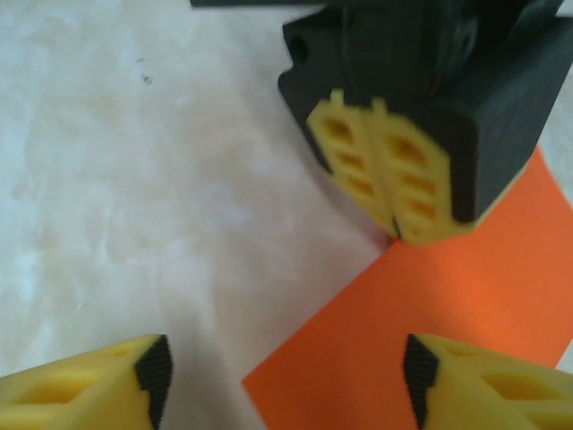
Is the orange sheet at column 492, row 288 left or right of the robot hand? Tell me briefly.
=> I'm going with right.
How far forward until the jaws are level with the orange sheet at column 492, row 288? A rough figure will do. Tell me briefly.
=> Around 6 cm to go.
